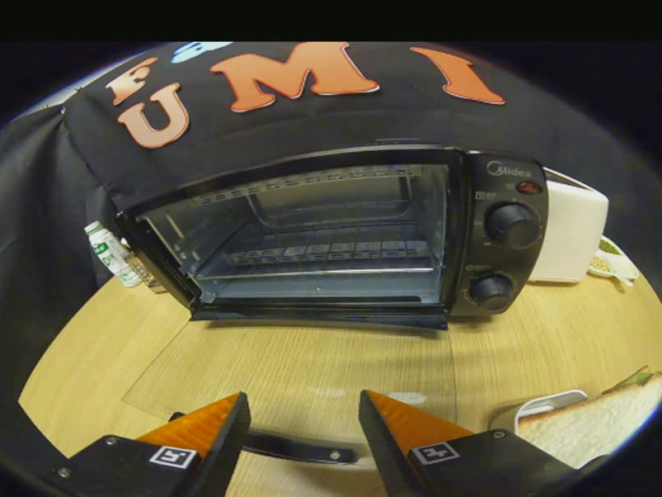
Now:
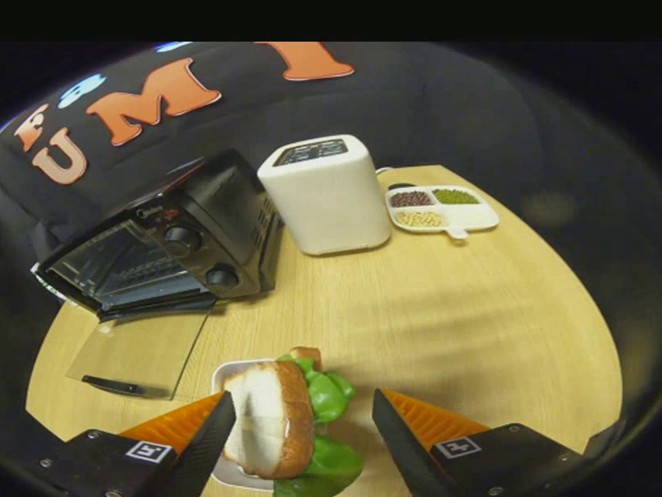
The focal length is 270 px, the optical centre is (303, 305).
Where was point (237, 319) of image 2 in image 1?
[461, 344]
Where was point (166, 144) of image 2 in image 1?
[301, 122]
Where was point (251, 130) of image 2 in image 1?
[402, 130]
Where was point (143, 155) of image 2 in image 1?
[266, 129]
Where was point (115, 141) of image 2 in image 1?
[236, 107]
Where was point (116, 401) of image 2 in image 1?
hidden
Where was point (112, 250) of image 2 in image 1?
[228, 222]
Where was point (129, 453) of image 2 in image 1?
on the gripper
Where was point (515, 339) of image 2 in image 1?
out of view
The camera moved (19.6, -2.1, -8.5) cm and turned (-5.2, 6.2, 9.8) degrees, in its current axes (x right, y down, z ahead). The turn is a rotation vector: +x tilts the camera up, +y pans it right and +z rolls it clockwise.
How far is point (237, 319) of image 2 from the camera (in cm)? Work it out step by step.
Same point in image 1: (461, 344)
Lens distortion: too large to triangulate
Depth ≈ 30.7 cm
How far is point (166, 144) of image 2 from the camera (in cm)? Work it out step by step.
Same point in image 1: (301, 122)
Lens distortion: too large to triangulate
Depth ≈ 48.2 cm
